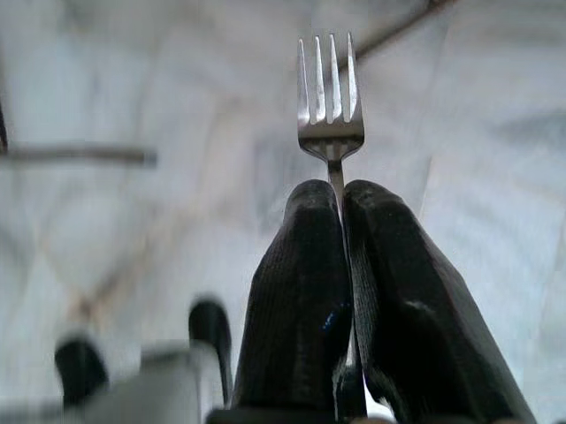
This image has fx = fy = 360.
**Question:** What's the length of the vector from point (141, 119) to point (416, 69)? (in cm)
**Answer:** I get 61.5 centimetres.

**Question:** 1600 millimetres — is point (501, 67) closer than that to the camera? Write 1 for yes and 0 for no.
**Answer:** 1

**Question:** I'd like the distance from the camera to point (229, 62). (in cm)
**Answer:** It's 81.0 centimetres away.

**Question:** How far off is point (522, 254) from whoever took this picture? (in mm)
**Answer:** That's 670 millimetres.

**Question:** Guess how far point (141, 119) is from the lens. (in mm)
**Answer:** I'd say 763 millimetres.

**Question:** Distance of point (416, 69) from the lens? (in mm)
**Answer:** It's about 792 millimetres away.

